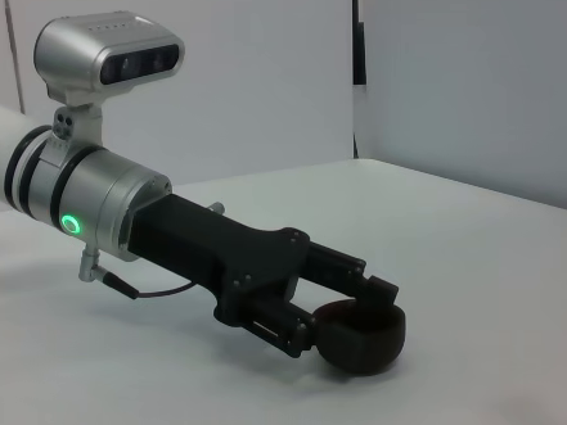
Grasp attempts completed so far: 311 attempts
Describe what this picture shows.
A robot arm with a camera mounted on top reaches over a pale surface and grips a small, dark, rounded cup-like object.

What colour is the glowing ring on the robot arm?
The glowing ring is green.

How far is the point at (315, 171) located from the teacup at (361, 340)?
It comes to 55.1 centimetres.

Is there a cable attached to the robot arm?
Yes, a thin cable.

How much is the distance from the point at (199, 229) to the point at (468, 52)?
The distance is about 48.3 centimetres.

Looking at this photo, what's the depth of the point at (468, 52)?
Close to 80.7 centimetres.

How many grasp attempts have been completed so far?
311 attempts

